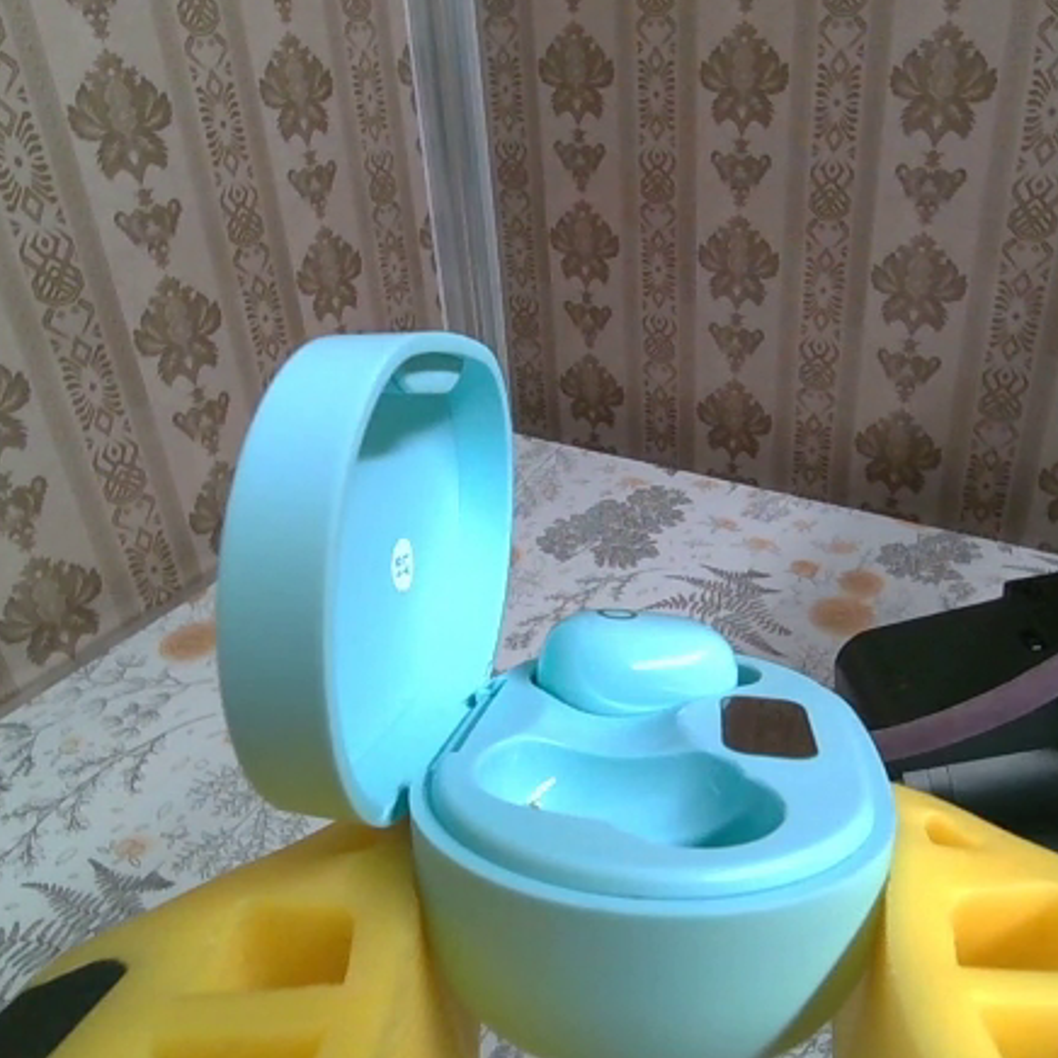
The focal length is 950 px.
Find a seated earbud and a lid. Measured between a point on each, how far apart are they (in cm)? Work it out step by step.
Seated earbud: at (610, 658), depth ~ 9.3 cm
Lid: at (372, 493), depth ~ 8.6 cm
Difference in the image plane ~ 2.7 cm
Depth difference = 9.3 - 8.6 = 0.7 cm
Total distance = sqrt(difference in the image plane**2 + depth difference**2) = sqrt(2.7**2 + 0.7**2) = 2.8 cm
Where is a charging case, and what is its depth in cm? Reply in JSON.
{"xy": [649, 809], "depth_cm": 7.9}
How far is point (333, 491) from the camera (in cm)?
6.3
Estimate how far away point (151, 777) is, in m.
0.494
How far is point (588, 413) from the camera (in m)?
0.889
